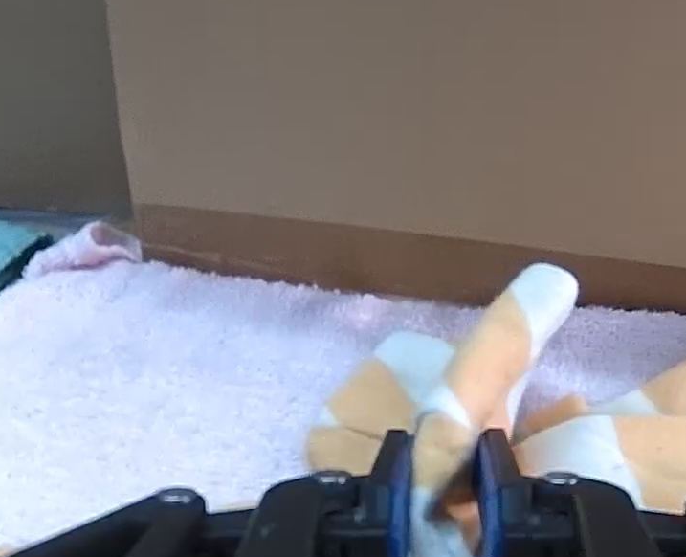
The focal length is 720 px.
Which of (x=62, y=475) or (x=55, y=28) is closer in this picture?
(x=62, y=475)

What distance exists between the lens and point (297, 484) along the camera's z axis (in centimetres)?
10.1

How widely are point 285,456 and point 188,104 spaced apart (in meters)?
0.114

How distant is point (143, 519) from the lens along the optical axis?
90 mm

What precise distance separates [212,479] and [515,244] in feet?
0.392

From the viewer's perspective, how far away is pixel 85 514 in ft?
0.549

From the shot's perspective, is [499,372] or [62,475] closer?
[499,372]

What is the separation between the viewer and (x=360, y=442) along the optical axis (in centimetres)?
18.5

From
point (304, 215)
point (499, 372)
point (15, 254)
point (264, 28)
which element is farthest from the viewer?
point (15, 254)

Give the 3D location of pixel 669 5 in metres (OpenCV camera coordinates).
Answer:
(0.087, -0.076, 0.171)

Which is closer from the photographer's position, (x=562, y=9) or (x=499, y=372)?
(x=499, y=372)

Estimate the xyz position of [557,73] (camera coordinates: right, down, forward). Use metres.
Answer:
(0.060, -0.059, 0.190)

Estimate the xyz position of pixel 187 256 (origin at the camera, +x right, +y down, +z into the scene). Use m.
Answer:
(-0.057, -0.008, 0.257)

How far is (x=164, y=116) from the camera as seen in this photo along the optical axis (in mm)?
226

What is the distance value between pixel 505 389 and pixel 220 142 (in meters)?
0.126

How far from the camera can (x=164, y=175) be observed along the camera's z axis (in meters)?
0.240

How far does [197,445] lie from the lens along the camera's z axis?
0.189 metres

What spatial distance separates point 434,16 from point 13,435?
0.561 ft

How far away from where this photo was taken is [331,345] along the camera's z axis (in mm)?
222

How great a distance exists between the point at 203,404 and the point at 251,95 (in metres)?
0.094

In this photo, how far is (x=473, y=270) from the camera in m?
0.235

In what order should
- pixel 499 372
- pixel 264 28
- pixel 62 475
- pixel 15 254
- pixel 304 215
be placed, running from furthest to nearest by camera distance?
pixel 15 254, pixel 304 215, pixel 264 28, pixel 62 475, pixel 499 372
